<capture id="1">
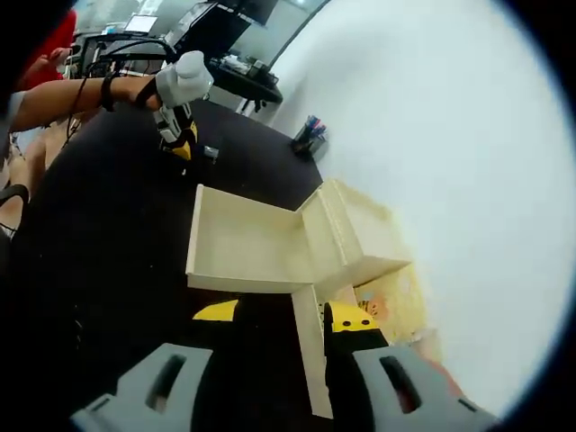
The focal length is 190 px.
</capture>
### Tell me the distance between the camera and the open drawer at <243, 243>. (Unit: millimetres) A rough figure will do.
292

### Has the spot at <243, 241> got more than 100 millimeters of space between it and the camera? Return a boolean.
true

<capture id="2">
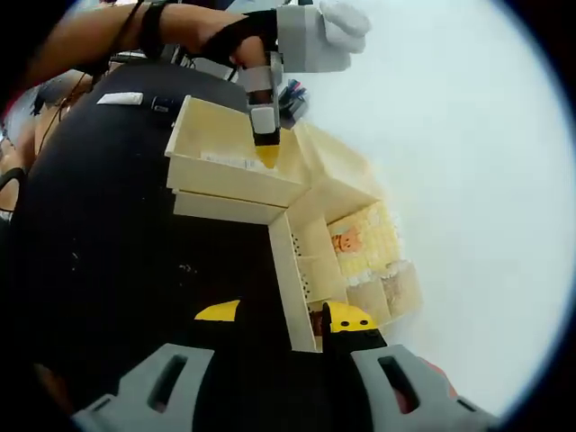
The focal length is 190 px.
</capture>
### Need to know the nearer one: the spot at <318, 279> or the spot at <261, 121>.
spot at <261, 121>

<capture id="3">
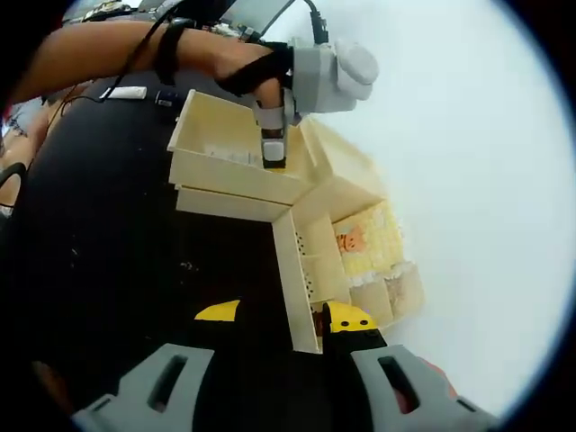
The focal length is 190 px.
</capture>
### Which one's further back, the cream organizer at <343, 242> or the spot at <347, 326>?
cream organizer at <343, 242>

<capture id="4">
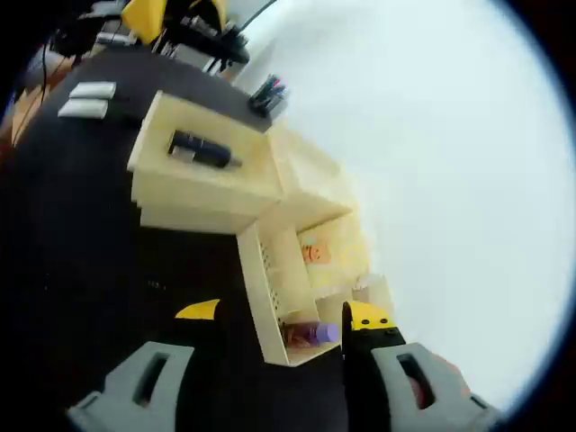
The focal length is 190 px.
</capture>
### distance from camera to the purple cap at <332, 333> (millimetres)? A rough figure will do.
204

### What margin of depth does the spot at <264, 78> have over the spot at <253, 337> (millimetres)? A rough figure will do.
520

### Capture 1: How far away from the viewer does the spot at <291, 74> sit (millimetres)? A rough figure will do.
1189

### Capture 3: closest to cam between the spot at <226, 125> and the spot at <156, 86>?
spot at <226, 125>

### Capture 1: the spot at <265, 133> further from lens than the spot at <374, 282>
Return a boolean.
true

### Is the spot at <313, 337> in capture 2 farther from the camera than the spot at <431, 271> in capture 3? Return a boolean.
false

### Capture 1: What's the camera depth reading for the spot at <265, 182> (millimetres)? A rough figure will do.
429

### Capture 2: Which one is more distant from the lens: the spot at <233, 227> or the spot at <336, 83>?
spot at <336, 83>

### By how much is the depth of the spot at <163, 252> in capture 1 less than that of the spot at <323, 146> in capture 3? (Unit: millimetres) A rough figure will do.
44

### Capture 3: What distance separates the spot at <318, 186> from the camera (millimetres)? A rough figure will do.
248

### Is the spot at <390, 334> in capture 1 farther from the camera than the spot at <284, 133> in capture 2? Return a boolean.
false

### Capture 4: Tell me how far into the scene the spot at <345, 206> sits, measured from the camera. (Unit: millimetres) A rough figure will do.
328

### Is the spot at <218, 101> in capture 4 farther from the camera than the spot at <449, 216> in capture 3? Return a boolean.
true

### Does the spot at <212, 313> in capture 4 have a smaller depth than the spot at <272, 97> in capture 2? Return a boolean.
true

